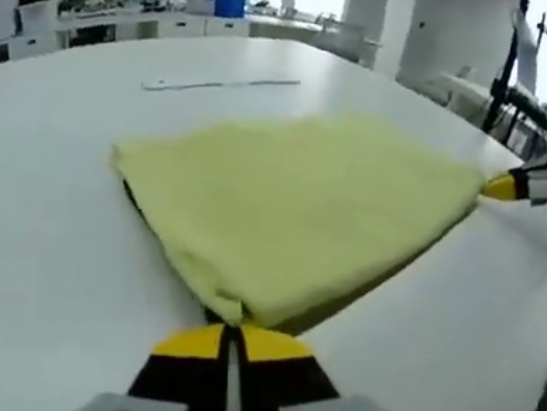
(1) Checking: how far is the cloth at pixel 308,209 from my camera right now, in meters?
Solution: 0.226 meters
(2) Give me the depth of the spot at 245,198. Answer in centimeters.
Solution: 21.8 centimeters
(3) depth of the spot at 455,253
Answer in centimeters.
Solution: 22.4 centimeters
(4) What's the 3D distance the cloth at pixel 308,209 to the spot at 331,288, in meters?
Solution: 0.074 meters
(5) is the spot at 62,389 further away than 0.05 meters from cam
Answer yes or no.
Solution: yes
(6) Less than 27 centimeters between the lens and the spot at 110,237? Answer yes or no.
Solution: yes
